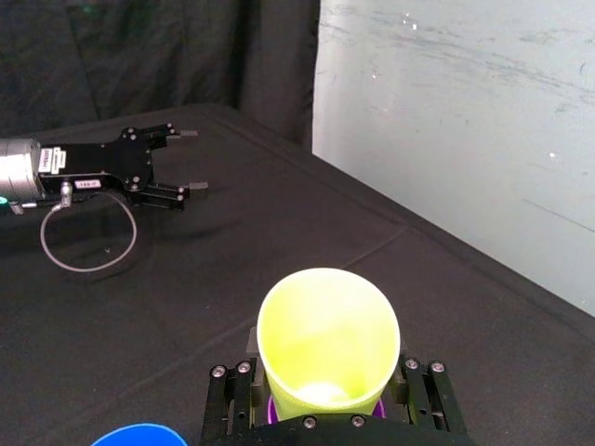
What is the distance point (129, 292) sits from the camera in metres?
0.369

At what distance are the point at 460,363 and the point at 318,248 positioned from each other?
19.2cm

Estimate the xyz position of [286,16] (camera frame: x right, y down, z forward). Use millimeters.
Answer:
(-31, -450, 768)

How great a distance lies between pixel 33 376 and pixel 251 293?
0.192 m

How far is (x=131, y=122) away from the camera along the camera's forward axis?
719 mm

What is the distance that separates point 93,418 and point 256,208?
0.298m

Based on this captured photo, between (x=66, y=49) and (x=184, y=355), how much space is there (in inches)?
24.02

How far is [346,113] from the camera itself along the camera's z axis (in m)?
0.918

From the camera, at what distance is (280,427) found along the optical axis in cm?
11.9

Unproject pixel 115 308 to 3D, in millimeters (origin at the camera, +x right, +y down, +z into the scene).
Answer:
(-179, 77, 350)

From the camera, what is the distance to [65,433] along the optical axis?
0.852 feet

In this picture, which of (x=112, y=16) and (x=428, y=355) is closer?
(x=428, y=355)

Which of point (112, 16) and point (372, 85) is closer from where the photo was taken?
point (112, 16)

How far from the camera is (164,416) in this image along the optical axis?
0.272 meters

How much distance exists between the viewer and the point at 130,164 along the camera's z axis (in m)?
0.355

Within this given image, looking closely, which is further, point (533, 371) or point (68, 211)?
point (68, 211)

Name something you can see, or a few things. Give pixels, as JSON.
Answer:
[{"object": "yellow-green cup", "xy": [327, 333]}]

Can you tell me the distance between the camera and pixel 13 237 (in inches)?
16.84
